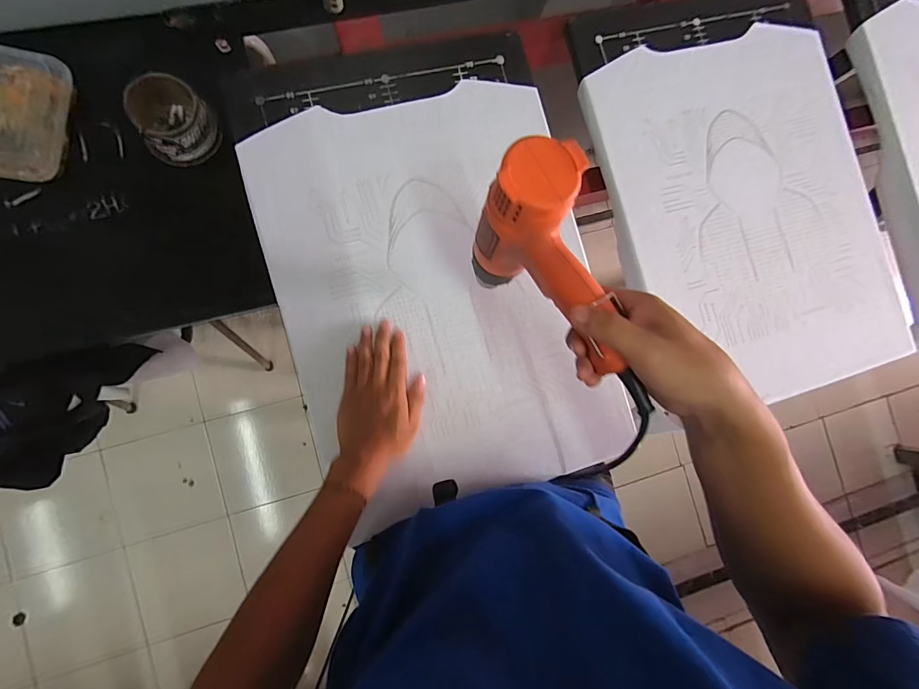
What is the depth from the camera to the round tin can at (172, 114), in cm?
55.2
